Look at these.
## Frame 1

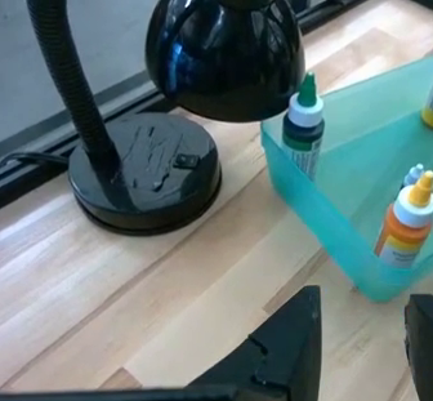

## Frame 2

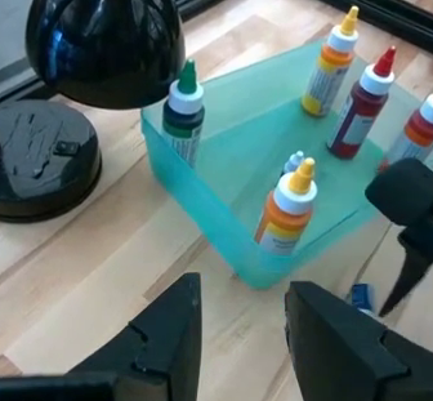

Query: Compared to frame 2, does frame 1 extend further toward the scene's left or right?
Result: Left
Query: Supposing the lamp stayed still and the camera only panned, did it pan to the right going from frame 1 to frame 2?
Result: Yes
